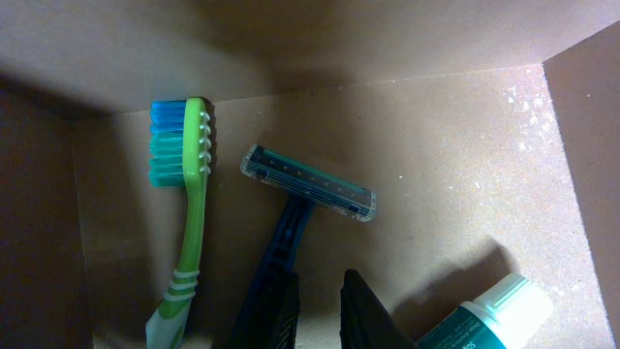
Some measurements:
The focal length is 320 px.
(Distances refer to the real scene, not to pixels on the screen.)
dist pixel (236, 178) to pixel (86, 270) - 5.6 centimeters
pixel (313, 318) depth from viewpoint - 10.9 centimeters
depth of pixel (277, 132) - 11.4 centimeters
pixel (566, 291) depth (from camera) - 12.1 centimeters
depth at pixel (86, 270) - 10.0 centimeters
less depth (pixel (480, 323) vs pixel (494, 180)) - pixel (480, 323)
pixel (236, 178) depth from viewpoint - 11.0 centimeters
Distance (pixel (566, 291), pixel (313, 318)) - 10.0 centimeters
